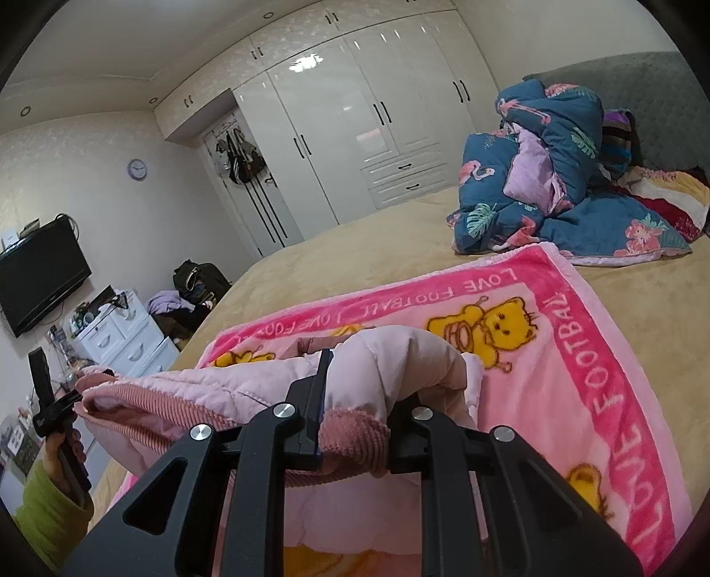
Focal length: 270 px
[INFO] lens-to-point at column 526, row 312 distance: 43.3 cm.
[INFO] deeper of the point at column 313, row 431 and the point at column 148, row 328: The point at column 148, row 328.
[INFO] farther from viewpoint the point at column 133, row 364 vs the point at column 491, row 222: The point at column 133, row 364.
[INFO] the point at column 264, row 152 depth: 230.3 cm.
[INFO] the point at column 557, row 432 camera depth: 23.4 cm.
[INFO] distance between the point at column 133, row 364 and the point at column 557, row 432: 188.5 cm.
